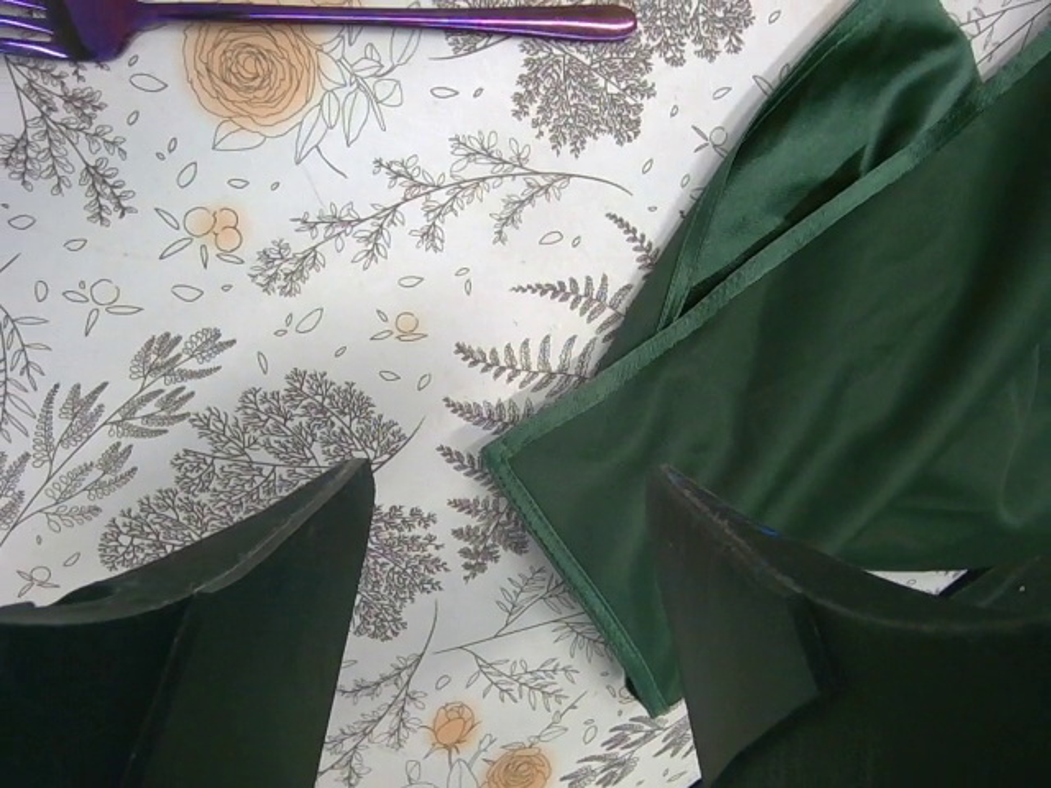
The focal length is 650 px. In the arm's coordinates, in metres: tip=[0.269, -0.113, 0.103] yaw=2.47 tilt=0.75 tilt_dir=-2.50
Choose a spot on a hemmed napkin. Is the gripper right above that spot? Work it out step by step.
Hemmed napkin: at (821, 361)
Going straight down, the gripper lands at: (454, 412)
Gap right in the image: about 0.131 m
Gap up in the image: about 0.018 m
Image right, in the arm's axes = (cos(yaw), sin(yaw)) = (cos(2.47), sin(2.47)) = (-0.783, 0.622)
Image up, in the arm's axes = (-sin(yaw), cos(yaw)) = (-0.622, -0.783)
Move = gap right * image right + gap up * image up = 0.131 * (-0.783, 0.622) + 0.018 * (-0.622, -0.783) = (-0.114, 0.067) m
Goal = tip + move = (0.269, -0.113) + (-0.114, 0.067) = (0.155, -0.046) m
Length of the move = sqrt((-0.114)^2 + 0.067^2) = 0.132 m
Lined up (within 0.02 m)? 0.132 >= 0.02, so no
